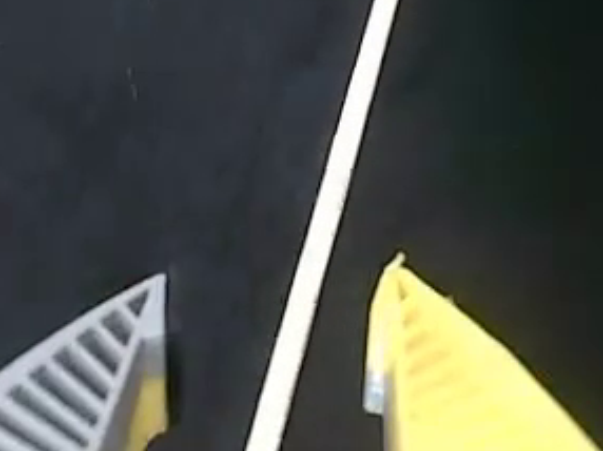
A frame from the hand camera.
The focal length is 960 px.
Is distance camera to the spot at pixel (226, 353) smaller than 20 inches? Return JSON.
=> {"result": true}
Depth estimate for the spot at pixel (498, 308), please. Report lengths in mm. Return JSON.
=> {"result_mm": 238}
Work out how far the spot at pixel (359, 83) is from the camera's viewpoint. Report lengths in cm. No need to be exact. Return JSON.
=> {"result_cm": 25}
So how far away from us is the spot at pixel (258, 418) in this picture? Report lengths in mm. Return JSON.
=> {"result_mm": 224}
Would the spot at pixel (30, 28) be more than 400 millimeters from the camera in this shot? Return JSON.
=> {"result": false}
